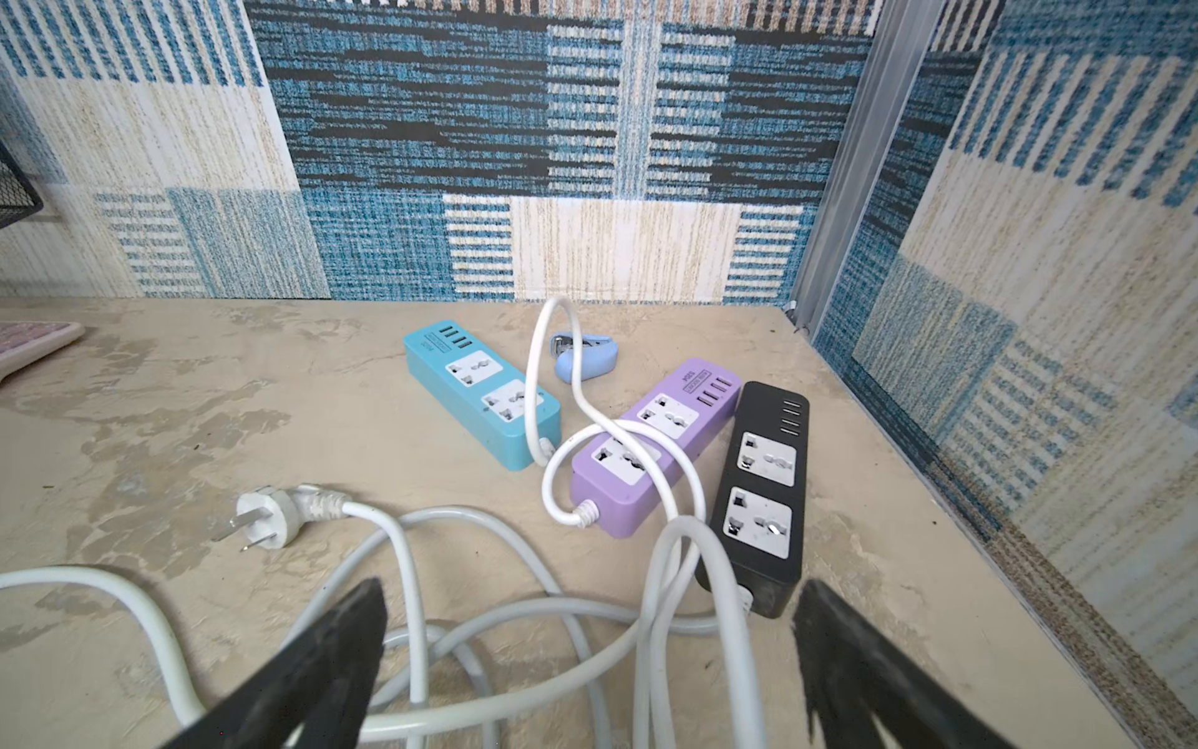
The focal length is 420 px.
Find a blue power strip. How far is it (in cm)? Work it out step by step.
Position in the image: (463, 372)
Endpoints: (453, 415), (507, 361)
Span in pixels = √((507 − 453)² + (415 − 361)²) = 76 px
True span ≈ 5.7 cm
Depth = focal length × true span ÷ span in pixels = 420 × 5.7 ÷ 76 = 31.5 cm
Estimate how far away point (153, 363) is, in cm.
37.0
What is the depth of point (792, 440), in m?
0.29
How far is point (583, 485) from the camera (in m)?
0.26
